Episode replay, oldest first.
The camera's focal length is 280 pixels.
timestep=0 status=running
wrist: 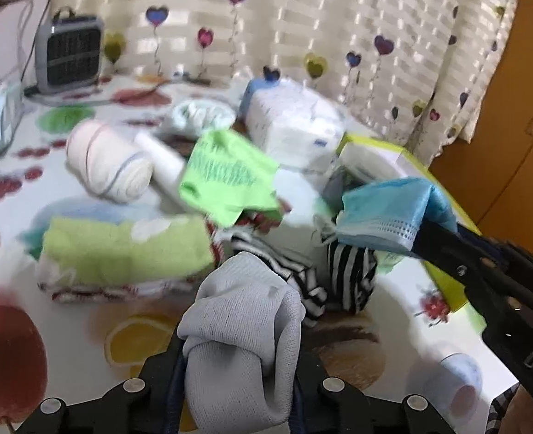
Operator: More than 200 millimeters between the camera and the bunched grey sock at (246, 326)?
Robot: no
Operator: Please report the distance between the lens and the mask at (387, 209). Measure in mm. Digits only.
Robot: 119
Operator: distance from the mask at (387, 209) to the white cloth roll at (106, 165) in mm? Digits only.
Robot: 182
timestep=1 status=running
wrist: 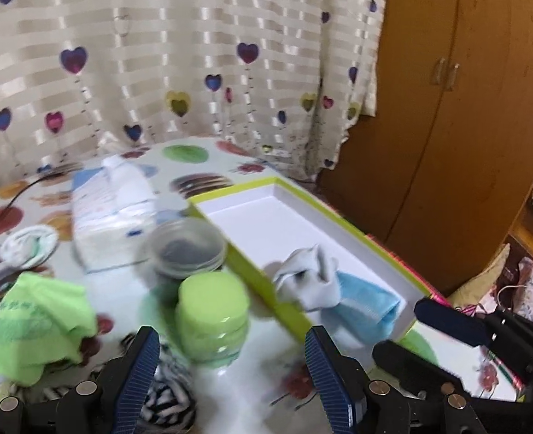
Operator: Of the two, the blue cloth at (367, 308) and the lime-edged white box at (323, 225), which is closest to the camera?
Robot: blue cloth
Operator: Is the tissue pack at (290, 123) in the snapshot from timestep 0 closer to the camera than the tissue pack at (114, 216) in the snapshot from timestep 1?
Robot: no
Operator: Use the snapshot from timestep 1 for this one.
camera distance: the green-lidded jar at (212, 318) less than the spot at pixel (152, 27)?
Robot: yes
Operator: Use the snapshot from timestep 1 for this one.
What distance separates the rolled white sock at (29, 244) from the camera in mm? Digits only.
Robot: 219
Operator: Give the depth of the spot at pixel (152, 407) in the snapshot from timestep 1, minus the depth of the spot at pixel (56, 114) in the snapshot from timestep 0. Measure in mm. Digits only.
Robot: -148
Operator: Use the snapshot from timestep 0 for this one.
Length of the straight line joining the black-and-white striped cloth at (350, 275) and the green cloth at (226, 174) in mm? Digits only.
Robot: 113
